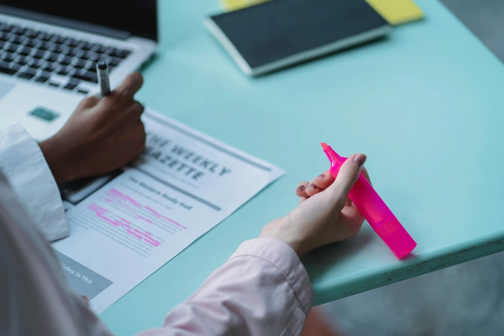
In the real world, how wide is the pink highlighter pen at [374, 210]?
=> Roughly 2.2 cm
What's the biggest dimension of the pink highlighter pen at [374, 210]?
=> Roughly 12.3 cm
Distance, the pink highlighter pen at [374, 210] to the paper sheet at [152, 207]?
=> Roughly 21.1 cm
